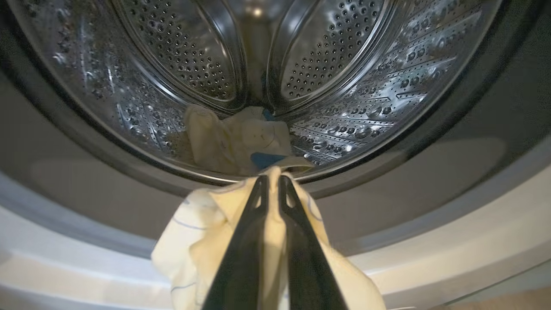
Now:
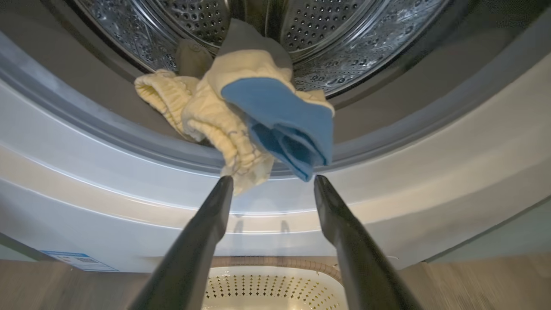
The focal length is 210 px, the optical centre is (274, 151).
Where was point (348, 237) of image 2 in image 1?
on the gripper
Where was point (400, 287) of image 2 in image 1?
on the gripper
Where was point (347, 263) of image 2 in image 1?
on the gripper
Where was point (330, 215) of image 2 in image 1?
on the gripper
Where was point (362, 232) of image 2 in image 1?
on the gripper
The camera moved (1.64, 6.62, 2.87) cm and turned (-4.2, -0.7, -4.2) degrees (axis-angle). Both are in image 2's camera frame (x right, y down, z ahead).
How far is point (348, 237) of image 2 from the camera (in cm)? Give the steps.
In image 1: it moves with the camera, so can't triangulate
Estimated depth ≈ 7.2 cm
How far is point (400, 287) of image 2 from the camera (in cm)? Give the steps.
In image 1: it moves with the camera, so can't triangulate
Estimated depth ≈ 5.5 cm
